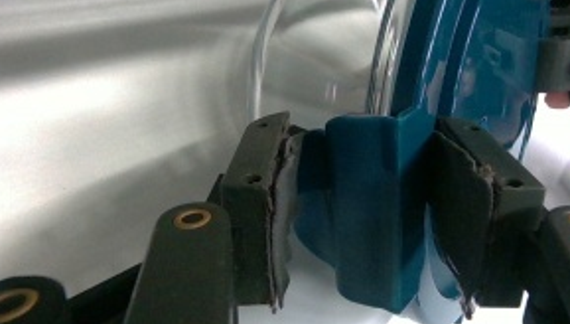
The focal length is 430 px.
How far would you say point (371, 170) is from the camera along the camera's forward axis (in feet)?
0.306

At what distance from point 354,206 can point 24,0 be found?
0.477ft

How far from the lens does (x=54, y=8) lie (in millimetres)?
166

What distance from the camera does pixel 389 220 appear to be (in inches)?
3.75

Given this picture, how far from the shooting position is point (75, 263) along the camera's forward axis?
5.05 inches

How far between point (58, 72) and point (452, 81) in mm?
132

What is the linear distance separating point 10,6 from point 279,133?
0.406 feet

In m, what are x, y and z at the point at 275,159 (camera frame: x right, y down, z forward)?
(-0.002, -0.001, 0.088)

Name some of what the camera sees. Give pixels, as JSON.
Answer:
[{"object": "clear glass bowl", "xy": [330, 26]}]

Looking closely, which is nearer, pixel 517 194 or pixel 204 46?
pixel 517 194

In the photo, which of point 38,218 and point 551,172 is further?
point 551,172

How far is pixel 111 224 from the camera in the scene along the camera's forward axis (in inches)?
5.44

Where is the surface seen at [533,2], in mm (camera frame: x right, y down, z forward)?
(102, -65, 163)

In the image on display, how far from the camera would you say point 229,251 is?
6.5cm

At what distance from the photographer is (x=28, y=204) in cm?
13.0

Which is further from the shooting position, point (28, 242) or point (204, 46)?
point (204, 46)

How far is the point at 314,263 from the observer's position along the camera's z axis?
18.1cm

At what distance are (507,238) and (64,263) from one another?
11.5cm
